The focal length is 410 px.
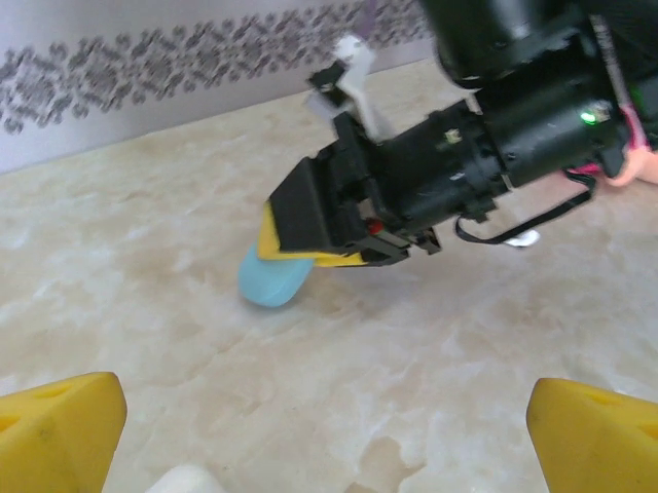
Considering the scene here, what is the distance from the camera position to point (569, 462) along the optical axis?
78 mm

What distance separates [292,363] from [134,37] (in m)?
0.37

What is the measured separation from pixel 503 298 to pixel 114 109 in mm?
424

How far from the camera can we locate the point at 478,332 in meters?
0.27

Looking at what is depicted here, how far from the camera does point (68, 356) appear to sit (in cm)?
24.8

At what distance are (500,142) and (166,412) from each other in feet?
0.74

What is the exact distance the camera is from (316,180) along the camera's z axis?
23.3 cm

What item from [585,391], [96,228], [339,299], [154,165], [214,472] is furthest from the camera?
[154,165]

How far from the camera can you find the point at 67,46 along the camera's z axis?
0.38 meters

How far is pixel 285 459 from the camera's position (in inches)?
8.21

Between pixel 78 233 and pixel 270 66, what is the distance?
32.6 cm

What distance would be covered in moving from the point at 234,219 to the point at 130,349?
143 millimetres

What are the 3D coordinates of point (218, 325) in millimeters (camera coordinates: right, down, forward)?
(-69, 50, 270)

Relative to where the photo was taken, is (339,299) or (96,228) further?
(96,228)

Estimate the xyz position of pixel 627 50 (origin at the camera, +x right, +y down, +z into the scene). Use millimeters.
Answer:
(118, -77, 154)

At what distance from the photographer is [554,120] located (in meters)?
0.18

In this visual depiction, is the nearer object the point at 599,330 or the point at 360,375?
the point at 360,375

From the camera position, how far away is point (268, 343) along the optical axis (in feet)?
0.86

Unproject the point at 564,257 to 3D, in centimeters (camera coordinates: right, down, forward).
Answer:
(20.2, 0.6, 33.4)

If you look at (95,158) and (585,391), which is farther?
(95,158)

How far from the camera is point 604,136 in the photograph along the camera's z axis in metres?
0.18

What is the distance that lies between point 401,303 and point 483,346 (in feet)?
0.20

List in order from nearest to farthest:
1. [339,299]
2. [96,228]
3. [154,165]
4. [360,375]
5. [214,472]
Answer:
[214,472] → [360,375] → [339,299] → [96,228] → [154,165]
